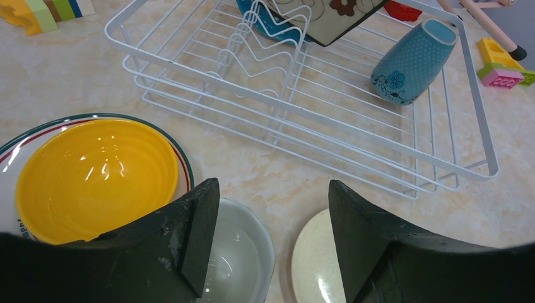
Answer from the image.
Query: vector from the fingertips to the blue cup, camera axes (x right, y down, z forward), in mm?
Result: [193, -144, 220]
